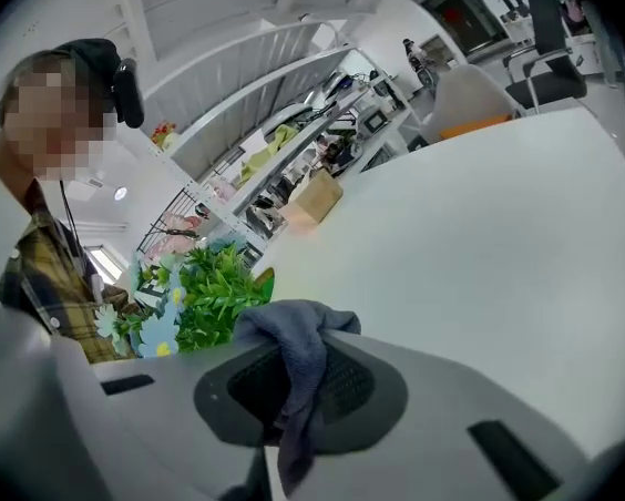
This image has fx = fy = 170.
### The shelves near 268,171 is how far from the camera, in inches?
30.9 in

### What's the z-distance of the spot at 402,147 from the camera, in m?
1.765 m

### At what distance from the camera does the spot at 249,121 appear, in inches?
41.9 in

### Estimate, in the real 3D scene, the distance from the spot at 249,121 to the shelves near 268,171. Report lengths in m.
0.725 m

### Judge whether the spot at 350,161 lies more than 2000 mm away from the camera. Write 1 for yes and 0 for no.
0

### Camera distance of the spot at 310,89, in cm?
138.3 cm

